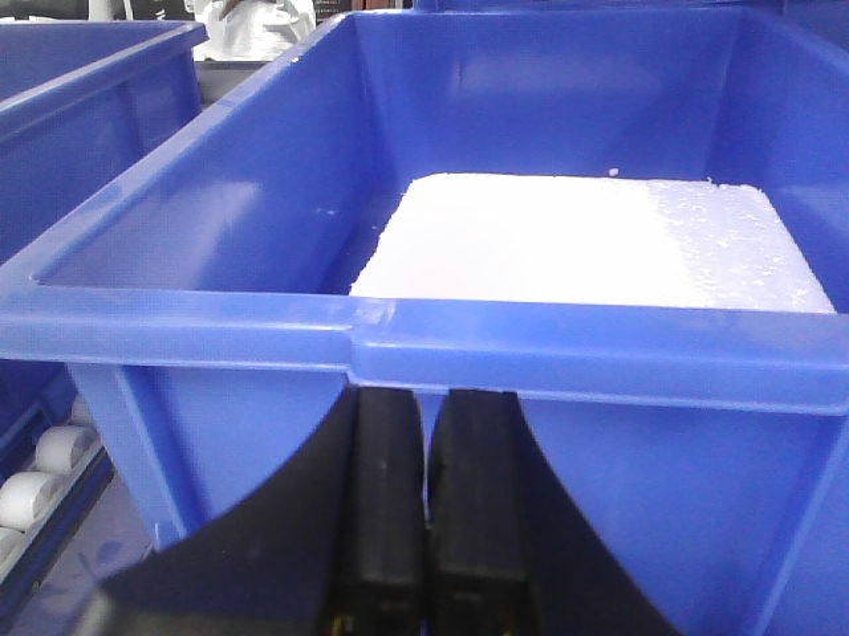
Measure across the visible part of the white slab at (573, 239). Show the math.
Real size ≈ 27.2 cm
Opposite edges: (380, 233), (799, 248)
Apparent size = √((799 - 380)² + (248 - 233)²) = 419 px
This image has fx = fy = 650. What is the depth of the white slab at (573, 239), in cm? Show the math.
Distance = focal length · real size / apparent size = 650 · 27.2 / 419 = 42.2 cm
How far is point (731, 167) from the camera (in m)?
0.523
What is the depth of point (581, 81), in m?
0.577
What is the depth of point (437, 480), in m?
0.090
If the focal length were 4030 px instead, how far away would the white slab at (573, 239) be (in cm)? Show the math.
Distance = focal length · real size / apparent size = 4030 · 27.2 / 419 = 261.6 cm
